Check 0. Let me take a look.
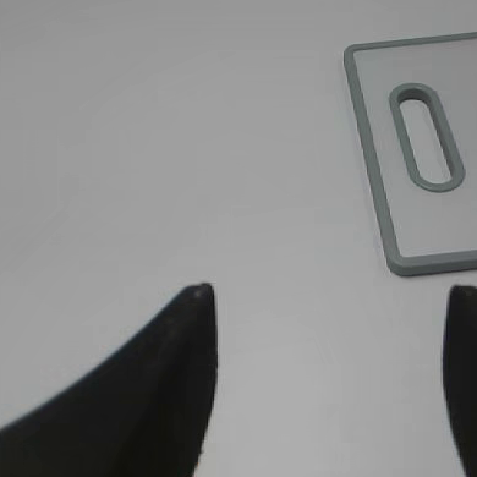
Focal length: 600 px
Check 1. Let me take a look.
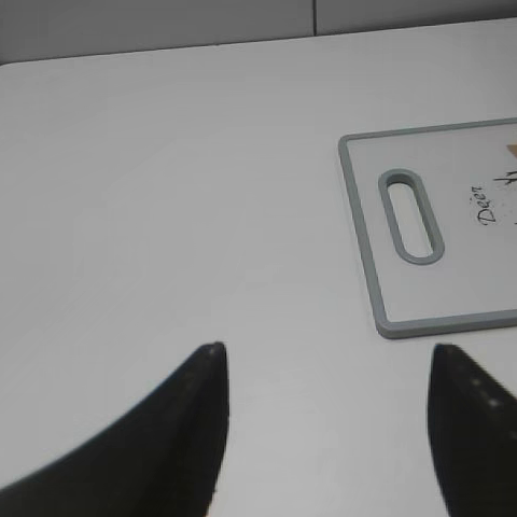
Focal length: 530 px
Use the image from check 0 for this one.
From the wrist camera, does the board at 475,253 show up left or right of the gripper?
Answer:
right
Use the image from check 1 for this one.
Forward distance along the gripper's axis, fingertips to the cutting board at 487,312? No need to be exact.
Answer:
245 millimeters
